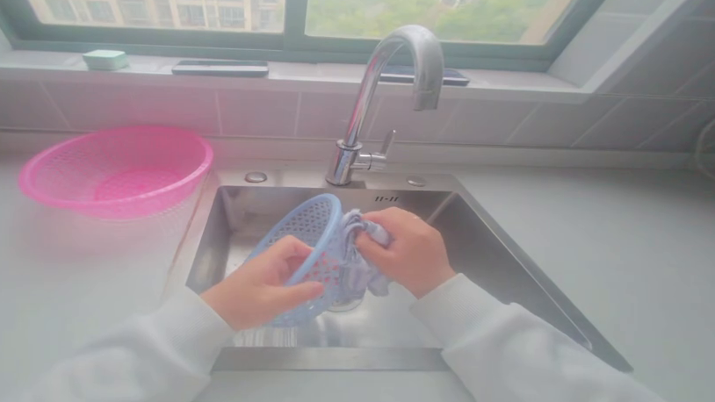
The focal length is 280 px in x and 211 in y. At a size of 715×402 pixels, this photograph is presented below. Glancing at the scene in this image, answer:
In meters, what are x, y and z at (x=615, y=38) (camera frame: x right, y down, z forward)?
(0.428, -0.376, 0.557)

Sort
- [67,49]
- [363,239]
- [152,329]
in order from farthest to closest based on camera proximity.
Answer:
[67,49]
[363,239]
[152,329]

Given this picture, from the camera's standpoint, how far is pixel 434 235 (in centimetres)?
34.4

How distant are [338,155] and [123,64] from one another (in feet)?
1.420

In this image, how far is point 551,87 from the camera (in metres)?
0.590

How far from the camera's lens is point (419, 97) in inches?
10.12

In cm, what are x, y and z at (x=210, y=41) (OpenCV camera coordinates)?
(-28.7, -42.6, 45.3)

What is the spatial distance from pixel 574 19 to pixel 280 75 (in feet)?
1.891

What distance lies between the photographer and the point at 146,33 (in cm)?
42.1

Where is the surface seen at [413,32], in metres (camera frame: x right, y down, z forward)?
(0.052, -0.209, 0.254)

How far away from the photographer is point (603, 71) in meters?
0.584

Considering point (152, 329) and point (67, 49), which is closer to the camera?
point (152, 329)

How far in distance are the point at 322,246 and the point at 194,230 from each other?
0.219 m

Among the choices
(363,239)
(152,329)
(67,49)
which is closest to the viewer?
(152,329)

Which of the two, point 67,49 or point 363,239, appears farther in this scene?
point 67,49

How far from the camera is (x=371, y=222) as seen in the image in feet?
1.074

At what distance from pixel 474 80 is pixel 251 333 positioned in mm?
694

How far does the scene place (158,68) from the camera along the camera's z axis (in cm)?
39.2

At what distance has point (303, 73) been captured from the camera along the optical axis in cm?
46.8

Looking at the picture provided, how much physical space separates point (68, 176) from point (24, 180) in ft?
0.318

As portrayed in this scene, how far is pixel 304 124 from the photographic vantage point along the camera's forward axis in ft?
1.707

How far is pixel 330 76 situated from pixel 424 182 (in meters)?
0.326
